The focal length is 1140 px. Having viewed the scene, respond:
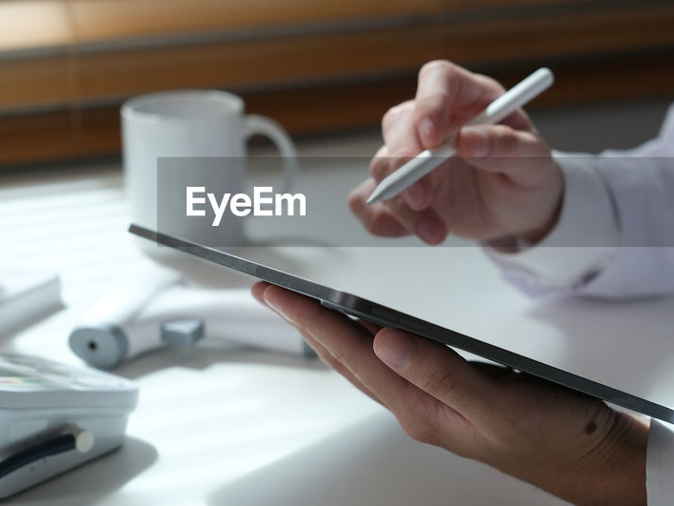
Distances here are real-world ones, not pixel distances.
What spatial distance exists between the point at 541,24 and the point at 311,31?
0.99ft

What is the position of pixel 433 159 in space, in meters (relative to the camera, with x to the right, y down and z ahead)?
(0.07, -0.07, 0.80)

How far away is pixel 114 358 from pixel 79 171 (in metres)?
0.50

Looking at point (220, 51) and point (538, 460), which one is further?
point (220, 51)

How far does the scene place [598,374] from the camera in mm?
745

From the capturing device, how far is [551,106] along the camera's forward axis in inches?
54.6

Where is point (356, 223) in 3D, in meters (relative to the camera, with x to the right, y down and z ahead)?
(0.02, -0.02, 0.95)

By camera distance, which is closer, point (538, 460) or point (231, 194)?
point (538, 460)

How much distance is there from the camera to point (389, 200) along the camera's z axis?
862 millimetres

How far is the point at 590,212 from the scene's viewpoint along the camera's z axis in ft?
2.93

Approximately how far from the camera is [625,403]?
1.77 ft

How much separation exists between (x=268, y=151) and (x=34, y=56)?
28cm

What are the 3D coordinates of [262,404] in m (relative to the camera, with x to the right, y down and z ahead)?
(-0.05, 0.09, 0.72)

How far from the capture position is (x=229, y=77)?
128 centimetres

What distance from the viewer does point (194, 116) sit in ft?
3.39

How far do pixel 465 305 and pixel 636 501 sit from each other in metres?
0.29

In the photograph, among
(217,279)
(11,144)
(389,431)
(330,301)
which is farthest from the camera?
(11,144)

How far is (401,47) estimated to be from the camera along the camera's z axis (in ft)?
4.42

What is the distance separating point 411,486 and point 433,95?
1.01ft

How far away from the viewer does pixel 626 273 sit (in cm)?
86

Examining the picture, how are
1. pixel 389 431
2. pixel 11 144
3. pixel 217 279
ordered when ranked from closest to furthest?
pixel 389 431 < pixel 217 279 < pixel 11 144

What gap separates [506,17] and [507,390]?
0.93 m
